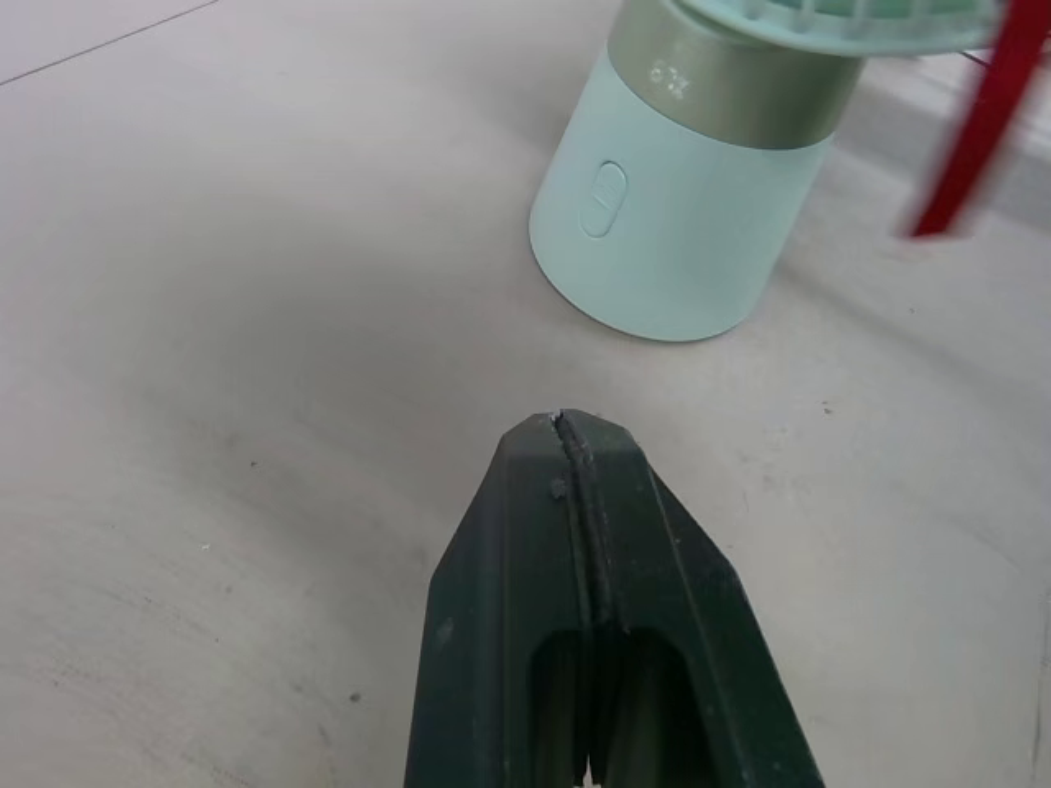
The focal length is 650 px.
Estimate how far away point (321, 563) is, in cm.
13.3
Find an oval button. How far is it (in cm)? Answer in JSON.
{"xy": [605, 196], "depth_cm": 16.6}
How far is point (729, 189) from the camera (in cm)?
15.6
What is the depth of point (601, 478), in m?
0.072
